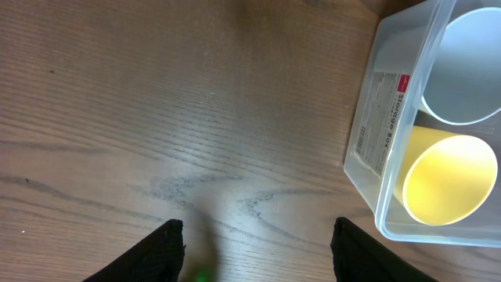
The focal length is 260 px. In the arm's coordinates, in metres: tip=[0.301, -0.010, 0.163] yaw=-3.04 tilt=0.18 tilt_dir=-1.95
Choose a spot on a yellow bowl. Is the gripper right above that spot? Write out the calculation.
Yellow bowl: at (448, 175)
Where the gripper would land: (237, 123)
Offset right in the picture: about 0.184 m
Offset up in the picture: about -0.033 m
Picture right, in the arm's axes = (cos(yaw), sin(yaw)) = (cos(-3.04), sin(-3.04)) = (-0.995, -0.101)
Picture up, in the arm's axes = (-sin(yaw), cos(yaw)) = (0.101, -0.995)
Move = offset right * picture right + offset up * picture up = 0.184 * (-0.995, -0.101) + (-0.033) * (0.101, -0.995) = (-0.186, 0.014) m
Goal = tip + move = (0.301, -0.010) + (-0.186, 0.014) = (0.115, 0.004) m
Distance to move = sqrt((-0.186)^2 + 0.014^2) = 0.187 m
Lined up (within 0.02 m)? 0.187 >= 0.02, so no
